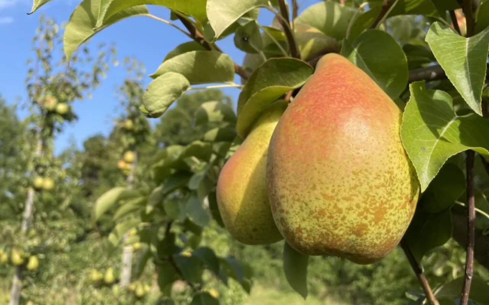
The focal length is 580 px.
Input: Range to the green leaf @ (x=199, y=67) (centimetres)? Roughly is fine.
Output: That's 37 centimetres.
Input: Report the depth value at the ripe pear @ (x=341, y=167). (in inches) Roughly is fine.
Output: Its depth is about 11 inches.
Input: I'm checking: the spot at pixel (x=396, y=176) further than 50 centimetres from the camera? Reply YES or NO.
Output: NO.
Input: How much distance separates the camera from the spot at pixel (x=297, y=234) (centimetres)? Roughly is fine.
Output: It's roughly 30 centimetres from the lens.
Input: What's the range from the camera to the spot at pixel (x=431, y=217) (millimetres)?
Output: 362 millimetres.
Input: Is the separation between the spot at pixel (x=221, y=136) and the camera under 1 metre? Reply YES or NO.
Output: YES.
